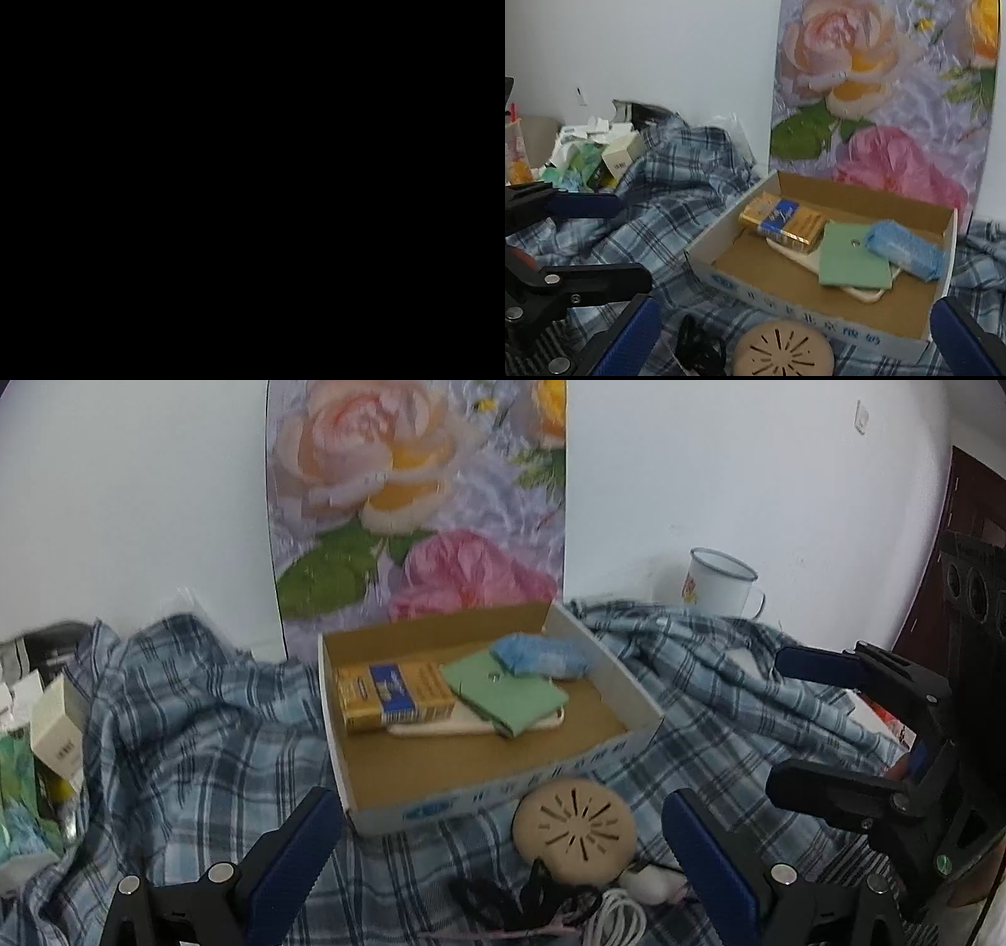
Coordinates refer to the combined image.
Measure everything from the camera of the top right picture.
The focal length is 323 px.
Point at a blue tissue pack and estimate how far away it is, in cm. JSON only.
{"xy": [905, 248], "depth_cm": 29.4}
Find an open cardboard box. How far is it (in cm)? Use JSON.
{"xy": [809, 316], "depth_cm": 24.9}
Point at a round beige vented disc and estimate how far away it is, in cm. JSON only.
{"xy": [785, 359], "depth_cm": 22.7}
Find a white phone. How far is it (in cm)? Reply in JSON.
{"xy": [862, 293], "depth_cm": 28.8}
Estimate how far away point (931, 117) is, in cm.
33.2
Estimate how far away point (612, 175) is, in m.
0.504
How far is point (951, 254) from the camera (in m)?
0.275
